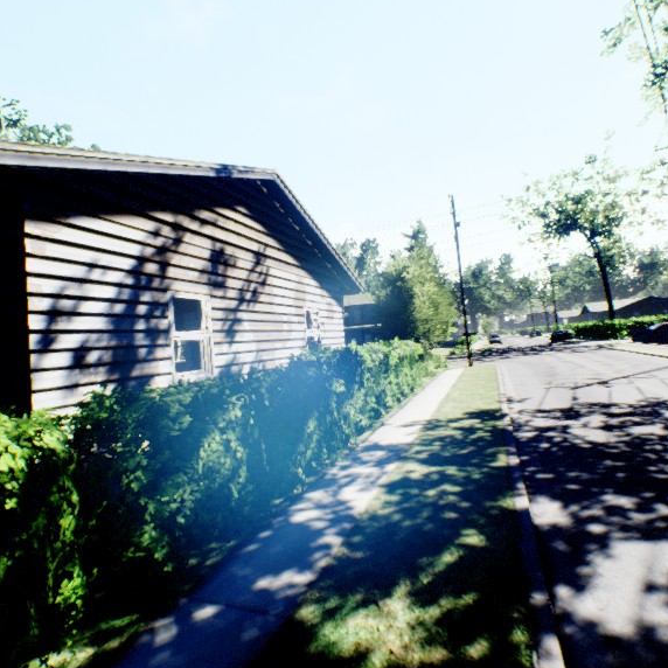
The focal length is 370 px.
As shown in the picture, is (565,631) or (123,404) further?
(123,404)

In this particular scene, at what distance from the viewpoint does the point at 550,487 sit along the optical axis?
5.71 metres

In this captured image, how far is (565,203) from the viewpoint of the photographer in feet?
154

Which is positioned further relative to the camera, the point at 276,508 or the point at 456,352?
the point at 456,352

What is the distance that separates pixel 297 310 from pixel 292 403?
4521 millimetres

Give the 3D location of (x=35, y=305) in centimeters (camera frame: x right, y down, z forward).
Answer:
(-358, -35, 448)

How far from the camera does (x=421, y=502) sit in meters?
5.33

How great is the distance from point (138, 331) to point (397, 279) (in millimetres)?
14400

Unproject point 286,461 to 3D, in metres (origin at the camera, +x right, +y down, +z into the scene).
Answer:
(-0.74, 2.00, 5.95)

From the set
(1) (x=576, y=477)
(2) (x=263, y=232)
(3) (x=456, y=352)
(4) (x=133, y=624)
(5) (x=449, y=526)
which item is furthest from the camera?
(3) (x=456, y=352)

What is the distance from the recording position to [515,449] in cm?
729

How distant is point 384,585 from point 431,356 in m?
19.3

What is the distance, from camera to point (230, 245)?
8.05 metres

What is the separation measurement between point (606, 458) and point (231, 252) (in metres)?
8.20

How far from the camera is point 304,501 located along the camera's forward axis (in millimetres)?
5747

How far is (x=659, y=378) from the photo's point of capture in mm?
14344

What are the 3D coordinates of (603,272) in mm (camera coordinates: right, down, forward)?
(35121, -8063, 48419)

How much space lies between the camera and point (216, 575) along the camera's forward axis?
4058mm

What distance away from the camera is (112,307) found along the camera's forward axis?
540cm

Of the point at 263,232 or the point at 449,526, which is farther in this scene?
the point at 263,232

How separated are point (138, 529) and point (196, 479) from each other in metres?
0.75

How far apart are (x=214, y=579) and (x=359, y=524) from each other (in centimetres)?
180

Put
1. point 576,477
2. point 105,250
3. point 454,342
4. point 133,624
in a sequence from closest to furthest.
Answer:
point 133,624 → point 105,250 → point 576,477 → point 454,342
